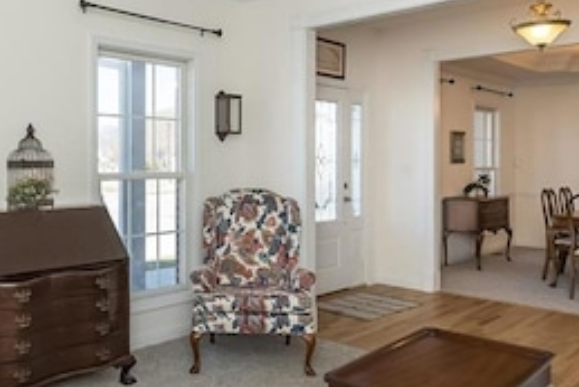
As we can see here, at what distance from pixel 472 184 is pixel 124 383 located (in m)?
6.15

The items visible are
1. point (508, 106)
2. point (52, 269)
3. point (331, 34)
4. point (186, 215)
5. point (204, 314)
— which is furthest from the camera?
point (508, 106)

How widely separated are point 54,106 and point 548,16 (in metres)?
3.51

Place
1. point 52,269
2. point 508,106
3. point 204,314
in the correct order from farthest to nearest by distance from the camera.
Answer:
point 508,106
point 204,314
point 52,269

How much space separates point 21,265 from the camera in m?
3.04

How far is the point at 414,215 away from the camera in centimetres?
669

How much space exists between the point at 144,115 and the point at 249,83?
3.20 feet

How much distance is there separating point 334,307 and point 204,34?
263 centimetres

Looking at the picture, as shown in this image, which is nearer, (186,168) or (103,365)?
(103,365)

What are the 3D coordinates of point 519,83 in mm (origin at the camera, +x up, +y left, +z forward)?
(1621, -3289, 9907)

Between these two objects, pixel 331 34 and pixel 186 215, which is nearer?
pixel 186 215

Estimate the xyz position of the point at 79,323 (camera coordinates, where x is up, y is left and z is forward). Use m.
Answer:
(-0.70, 1.15, 3.31)

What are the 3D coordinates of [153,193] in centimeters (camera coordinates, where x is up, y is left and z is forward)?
(0, 101, 448)

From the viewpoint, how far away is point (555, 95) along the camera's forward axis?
32.6ft

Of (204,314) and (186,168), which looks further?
(186,168)

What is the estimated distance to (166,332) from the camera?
14.6 ft

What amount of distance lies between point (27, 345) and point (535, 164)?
8667 mm

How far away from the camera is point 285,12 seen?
4.86 metres

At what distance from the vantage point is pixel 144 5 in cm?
427

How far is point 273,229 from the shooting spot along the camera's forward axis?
4.49 meters

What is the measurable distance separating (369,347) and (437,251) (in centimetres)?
230

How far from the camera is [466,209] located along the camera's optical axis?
8.20 m

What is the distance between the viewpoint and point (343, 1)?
451 centimetres
